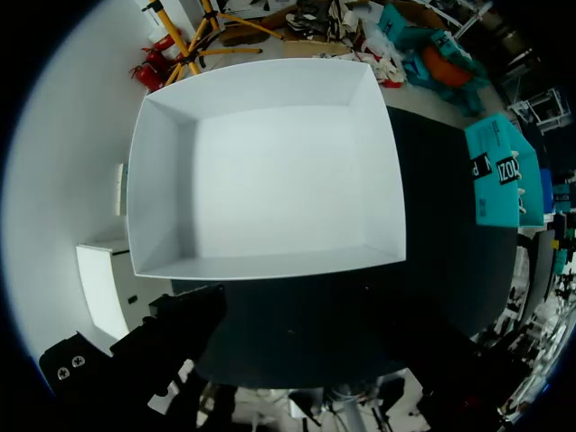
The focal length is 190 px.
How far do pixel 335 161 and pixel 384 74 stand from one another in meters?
1.32

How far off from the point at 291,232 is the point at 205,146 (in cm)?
24.4

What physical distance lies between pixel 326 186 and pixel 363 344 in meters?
0.36

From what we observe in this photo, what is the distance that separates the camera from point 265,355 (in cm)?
34.0

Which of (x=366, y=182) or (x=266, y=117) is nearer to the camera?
(x=366, y=182)

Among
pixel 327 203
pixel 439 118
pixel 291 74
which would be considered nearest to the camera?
pixel 291 74

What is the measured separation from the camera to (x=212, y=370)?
1.121ft

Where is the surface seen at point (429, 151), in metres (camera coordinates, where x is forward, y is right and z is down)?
(0.340, 0.332, -0.156)

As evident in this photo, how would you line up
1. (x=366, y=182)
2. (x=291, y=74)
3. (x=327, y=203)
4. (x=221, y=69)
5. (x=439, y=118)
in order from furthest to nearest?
1. (x=439, y=118)
2. (x=327, y=203)
3. (x=366, y=182)
4. (x=291, y=74)
5. (x=221, y=69)

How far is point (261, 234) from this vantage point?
0.34m

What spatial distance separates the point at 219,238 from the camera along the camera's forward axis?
1.123 feet

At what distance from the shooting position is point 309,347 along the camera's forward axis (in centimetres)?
33.8

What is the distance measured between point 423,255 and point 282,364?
0.40 meters

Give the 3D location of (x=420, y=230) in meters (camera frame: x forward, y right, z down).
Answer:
(0.338, 0.282, 0.030)

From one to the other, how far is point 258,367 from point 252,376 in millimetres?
43

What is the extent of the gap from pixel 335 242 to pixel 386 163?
17.0 centimetres

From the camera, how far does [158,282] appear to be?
730mm

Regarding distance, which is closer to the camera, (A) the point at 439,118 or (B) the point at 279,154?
(B) the point at 279,154

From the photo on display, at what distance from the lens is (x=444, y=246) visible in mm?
336

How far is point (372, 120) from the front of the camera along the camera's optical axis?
0.24 metres

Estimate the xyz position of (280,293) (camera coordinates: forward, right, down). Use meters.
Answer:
(0.341, -0.014, 0.146)

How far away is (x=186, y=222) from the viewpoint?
34.4 cm
